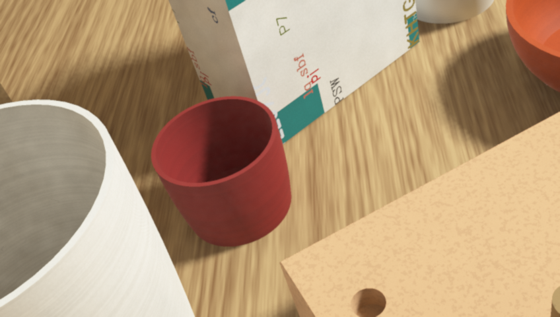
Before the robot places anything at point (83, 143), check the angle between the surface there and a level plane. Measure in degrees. 89
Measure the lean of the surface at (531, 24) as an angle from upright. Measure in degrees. 32
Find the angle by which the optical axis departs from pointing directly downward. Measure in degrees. 48
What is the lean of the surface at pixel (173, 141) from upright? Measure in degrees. 1
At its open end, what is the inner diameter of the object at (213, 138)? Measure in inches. 2.0
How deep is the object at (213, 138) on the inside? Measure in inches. 1.5
